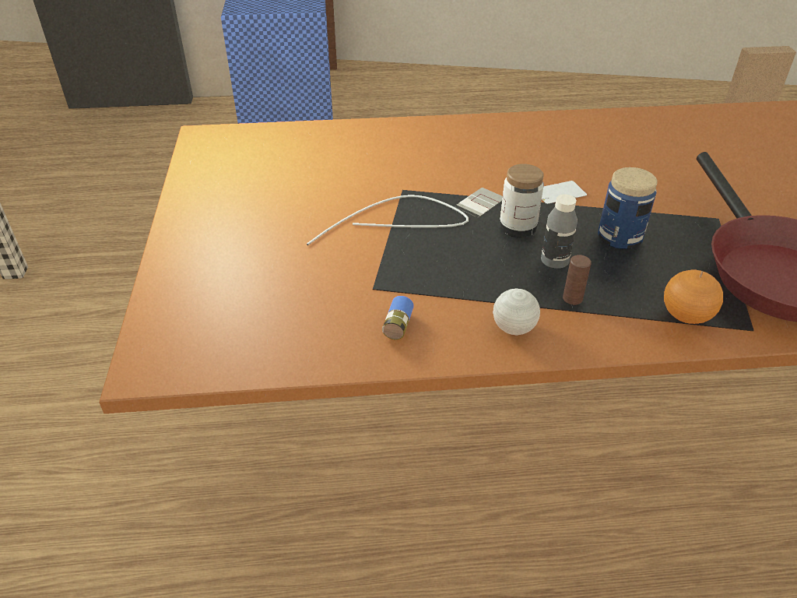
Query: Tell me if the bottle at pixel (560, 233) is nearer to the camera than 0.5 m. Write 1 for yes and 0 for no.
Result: 0
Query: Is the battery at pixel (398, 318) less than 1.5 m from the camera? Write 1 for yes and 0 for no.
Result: 1
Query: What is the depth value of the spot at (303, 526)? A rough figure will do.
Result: About 1.7 m from the camera.
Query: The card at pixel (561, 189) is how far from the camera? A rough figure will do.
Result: Around 1.3 m.
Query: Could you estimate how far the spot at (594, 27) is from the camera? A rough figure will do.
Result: I'd say 3.7 m.
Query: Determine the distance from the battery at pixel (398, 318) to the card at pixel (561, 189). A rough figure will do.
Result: Estimated: 0.5 m.
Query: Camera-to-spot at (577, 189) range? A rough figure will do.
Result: Around 1.3 m.
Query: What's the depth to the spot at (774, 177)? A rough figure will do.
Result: I'd estimate 1.4 m.
